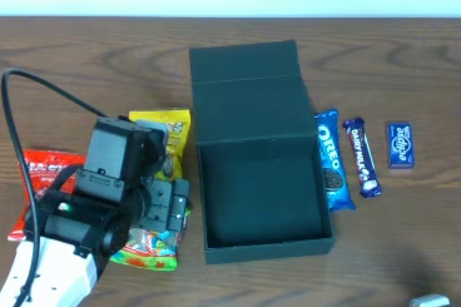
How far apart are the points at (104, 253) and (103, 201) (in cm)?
5.9
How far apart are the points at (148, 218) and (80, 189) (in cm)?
13.8
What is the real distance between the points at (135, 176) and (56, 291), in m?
0.16
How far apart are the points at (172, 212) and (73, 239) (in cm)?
22.2
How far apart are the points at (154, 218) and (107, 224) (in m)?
0.17
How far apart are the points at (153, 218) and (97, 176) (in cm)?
14.2
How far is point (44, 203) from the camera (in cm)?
52.3
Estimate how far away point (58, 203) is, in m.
0.53
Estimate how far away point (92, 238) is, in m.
0.51
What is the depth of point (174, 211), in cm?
71.4
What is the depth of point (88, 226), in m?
0.51
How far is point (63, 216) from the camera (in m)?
0.52
